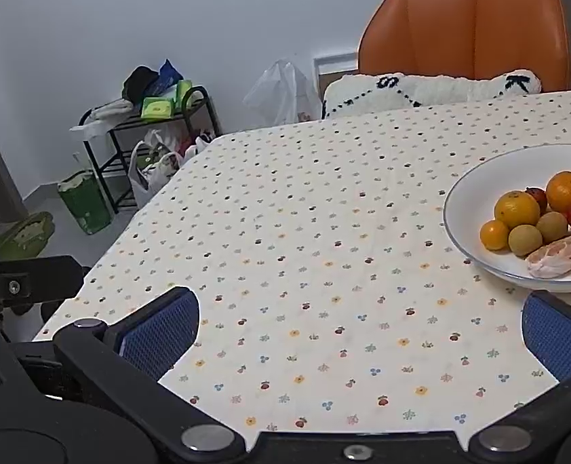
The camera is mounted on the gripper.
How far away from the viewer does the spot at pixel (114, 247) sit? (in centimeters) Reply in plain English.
From the viewpoint of this photo, the spot at pixel (114, 247) is 60.6 cm away.
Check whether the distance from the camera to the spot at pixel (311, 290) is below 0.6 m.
Yes
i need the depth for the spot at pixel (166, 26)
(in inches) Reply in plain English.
The spot at pixel (166, 26) sits 80.9 in from the camera.
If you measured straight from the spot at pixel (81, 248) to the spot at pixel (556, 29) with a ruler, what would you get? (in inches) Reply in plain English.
The estimated distance from the spot at pixel (556, 29) to the spot at pixel (81, 248) is 84.7 in.
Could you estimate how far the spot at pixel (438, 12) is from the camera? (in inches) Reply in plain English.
Looking through the camera, the spot at pixel (438, 12) is about 37.5 in away.
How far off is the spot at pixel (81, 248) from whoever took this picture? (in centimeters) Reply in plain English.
From where the picture was taken, the spot at pixel (81, 248) is about 227.6 cm away.
